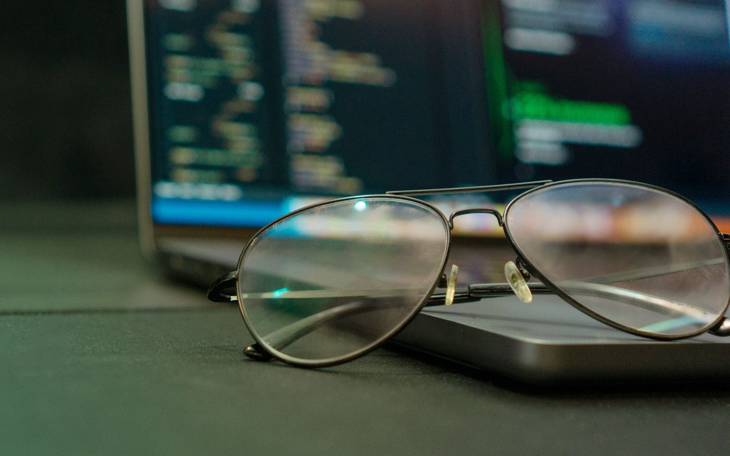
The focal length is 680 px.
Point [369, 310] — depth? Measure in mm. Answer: About 172 millimeters
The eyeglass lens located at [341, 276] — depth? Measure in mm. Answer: About 186 millimeters
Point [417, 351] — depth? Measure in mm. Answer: About 171 millimeters
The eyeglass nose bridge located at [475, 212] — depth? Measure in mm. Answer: About 194 millimeters
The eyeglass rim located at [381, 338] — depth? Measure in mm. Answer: About 162 millimeters
